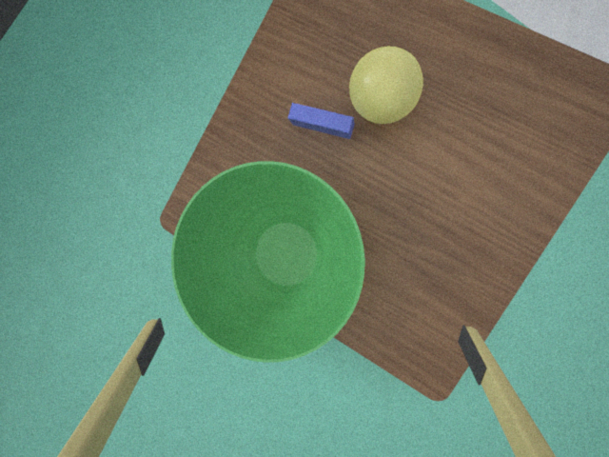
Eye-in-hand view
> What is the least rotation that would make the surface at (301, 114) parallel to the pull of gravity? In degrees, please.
89 deg
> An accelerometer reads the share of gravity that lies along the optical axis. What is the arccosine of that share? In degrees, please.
10 deg
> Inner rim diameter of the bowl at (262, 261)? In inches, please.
6.4 in
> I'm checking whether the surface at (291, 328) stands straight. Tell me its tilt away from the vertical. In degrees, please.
30 deg
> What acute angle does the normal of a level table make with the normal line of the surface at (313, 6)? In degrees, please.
0 deg
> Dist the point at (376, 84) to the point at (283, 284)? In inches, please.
8.5 in
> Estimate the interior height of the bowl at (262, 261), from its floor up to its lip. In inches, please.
3.3 in
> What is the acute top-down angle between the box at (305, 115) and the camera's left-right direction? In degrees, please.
16 deg
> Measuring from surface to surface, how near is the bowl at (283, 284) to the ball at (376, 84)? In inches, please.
3.1 in
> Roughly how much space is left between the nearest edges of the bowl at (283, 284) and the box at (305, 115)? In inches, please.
2.5 in
